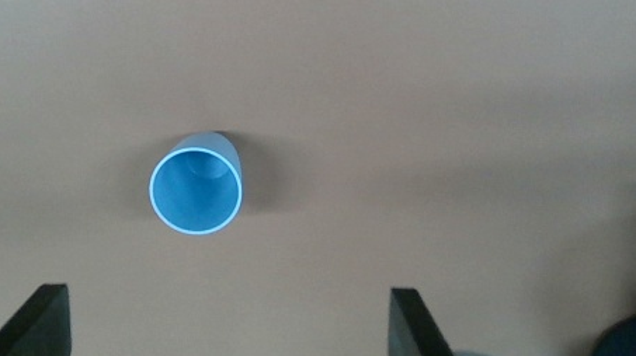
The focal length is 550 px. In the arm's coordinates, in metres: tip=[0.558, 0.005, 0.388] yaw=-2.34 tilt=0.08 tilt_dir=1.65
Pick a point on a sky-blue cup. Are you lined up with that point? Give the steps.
Sky-blue cup: at (197, 181)
Spot straight below the gripper: (275, 95)
Error right in the image ≈ -0.078 m
Error up in the image ≈ -0.084 m
Image right, in the arm's axes = (cos(yaw), sin(yaw)) = (cos(-2.34), sin(-2.34)) = (-0.696, -0.718)
Image up, in the arm's axes = (-sin(yaw), cos(yaw)) = (0.718, -0.696)
Move = error right * image right + error up * image up = -0.078 * (-0.696, -0.718) + (-0.084) * (0.718, -0.696) = (-0.006, 0.114) m
Goal = tip + move = (0.558, 0.005) + (-0.006, 0.114) = (0.552, 0.119) m
Distance to move = sqrt((-0.006)^2 + 0.114^2) = 0.114 m
Lined up (within 0.02 m)? 0.114 >= 0.02, so no
